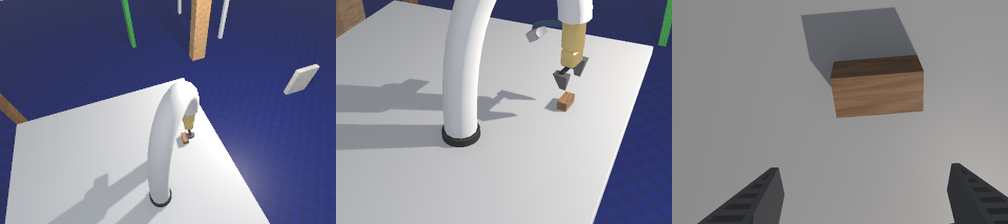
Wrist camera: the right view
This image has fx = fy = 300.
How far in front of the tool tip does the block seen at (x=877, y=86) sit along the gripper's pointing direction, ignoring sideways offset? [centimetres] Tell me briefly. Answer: Around 5.4 cm forward.
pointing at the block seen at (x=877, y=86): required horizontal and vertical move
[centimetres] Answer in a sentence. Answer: Move 0.7 cm right and 1.7 cm up to align with the block seen at (x=877, y=86).
